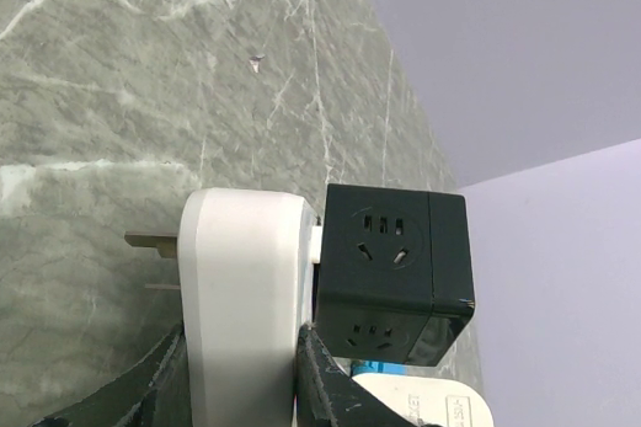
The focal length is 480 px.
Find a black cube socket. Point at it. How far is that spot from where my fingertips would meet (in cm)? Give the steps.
Where the fingertips would meet: at (248, 338), depth ≈ 14.9 cm
Black cube socket: at (396, 287), depth ≈ 18.0 cm
Ahead = object depth − fingertip depth = 18.0 − 14.9 = 3.1 cm
Right of the fingertips ≈ 5.4 cm
Down from the fingertips ≈ -1.5 cm
Total distance = √(ahead² + right² + down²) = √(3.1² + 5.4² + (-1.5)²) = 6.4 cm
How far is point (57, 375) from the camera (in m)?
0.143
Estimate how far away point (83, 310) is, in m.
0.155
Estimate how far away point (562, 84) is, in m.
0.652
